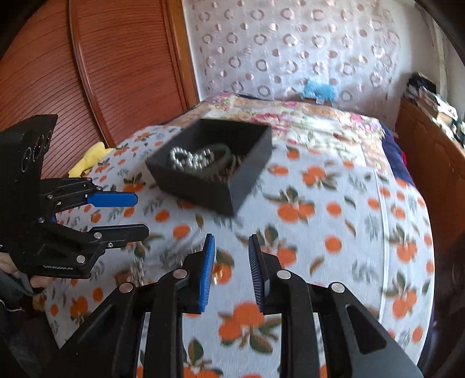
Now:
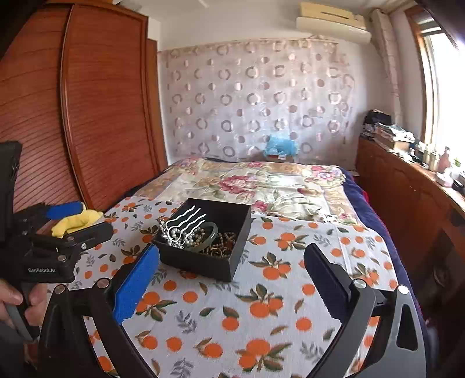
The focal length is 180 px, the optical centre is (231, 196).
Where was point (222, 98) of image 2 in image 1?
[256, 37]
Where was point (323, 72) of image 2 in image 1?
[365, 23]
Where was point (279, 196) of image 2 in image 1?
[313, 138]
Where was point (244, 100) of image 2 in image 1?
[280, 40]
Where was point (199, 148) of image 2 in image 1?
[232, 86]
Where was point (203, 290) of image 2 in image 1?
[198, 223]
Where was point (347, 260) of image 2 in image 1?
[385, 216]
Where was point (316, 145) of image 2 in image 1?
[356, 95]
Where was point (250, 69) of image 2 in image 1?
[286, 10]
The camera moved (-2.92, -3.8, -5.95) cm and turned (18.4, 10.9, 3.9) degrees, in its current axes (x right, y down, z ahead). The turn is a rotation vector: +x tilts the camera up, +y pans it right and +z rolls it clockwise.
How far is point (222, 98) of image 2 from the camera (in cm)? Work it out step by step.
Same point in image 1: (256, 37)
Lens distortion: too large to triangulate
Depth: about 185.4 cm
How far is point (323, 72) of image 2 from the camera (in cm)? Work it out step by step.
Same point in image 1: (365, 23)
Lens distortion: too large to triangulate
Depth: about 142.1 cm
